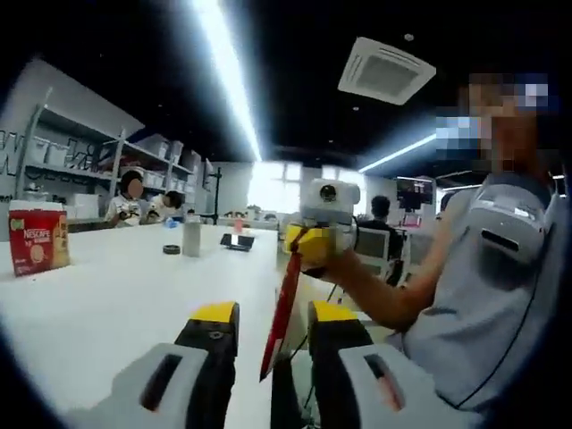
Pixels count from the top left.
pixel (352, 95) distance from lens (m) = 2.2
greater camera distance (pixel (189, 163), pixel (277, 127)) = pixel (189, 163)
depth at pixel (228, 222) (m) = 3.3
